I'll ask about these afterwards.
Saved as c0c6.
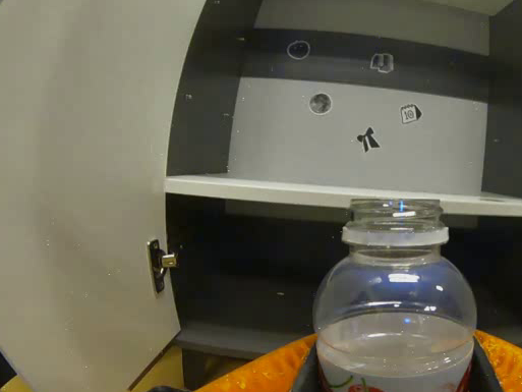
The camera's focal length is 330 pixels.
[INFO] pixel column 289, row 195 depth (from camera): 28.6 cm
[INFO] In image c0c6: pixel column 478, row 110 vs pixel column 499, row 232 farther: pixel column 478, row 110
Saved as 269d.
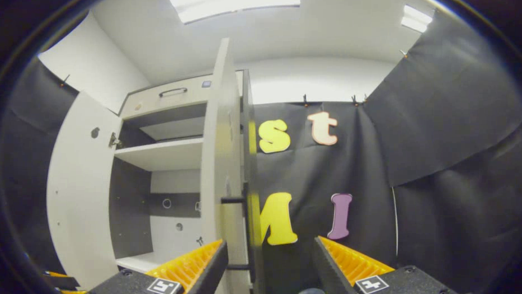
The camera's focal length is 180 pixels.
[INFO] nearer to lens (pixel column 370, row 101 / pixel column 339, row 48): pixel column 370, row 101
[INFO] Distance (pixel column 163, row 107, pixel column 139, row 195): 44.3 cm
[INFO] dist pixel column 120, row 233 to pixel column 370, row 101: 158.8 cm
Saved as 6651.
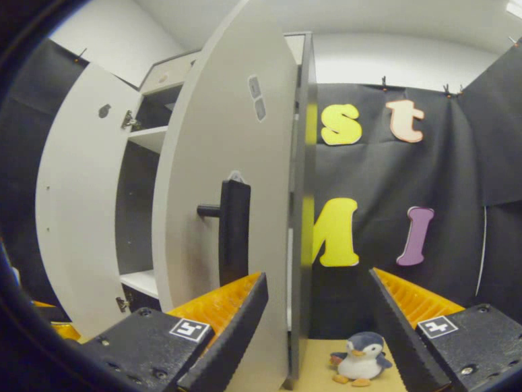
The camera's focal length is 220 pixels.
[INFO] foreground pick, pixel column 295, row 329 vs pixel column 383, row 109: pixel column 295, row 329
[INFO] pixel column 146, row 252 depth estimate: 63.9 cm
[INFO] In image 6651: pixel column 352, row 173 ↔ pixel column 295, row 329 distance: 69.8 cm
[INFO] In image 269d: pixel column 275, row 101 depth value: 135.0 cm
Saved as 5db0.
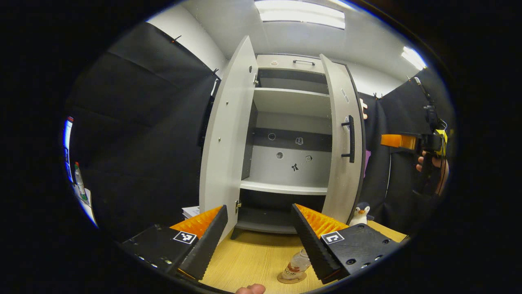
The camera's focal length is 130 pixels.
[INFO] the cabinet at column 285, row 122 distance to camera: 68.6 cm
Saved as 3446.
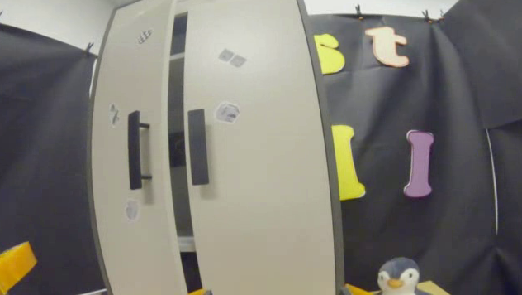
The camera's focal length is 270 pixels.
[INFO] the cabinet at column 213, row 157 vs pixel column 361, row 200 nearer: the cabinet at column 213, row 157
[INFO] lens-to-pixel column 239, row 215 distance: 44.1 cm
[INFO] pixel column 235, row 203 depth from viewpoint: 44.6 cm
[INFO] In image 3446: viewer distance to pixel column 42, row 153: 87.1 cm
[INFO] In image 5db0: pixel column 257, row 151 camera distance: 68.8 cm
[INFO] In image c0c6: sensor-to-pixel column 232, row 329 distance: 35.9 cm
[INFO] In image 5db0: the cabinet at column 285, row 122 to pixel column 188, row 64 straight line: 91.8 cm
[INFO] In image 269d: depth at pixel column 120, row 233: 43.4 cm
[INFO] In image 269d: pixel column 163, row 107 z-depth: 54.9 cm
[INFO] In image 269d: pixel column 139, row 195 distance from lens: 62.9 cm
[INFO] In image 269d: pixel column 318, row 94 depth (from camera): 133.7 cm
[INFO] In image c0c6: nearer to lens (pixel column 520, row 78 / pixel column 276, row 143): pixel column 520, row 78
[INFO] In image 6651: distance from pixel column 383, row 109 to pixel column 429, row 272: 88.9 cm
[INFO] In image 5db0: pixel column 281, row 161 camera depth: 67.1 cm
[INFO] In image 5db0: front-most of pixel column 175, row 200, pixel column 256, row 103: pixel column 256, row 103
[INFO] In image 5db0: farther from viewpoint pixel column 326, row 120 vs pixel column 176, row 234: pixel column 326, row 120
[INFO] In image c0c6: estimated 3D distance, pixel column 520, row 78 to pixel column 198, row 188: 46.5 cm
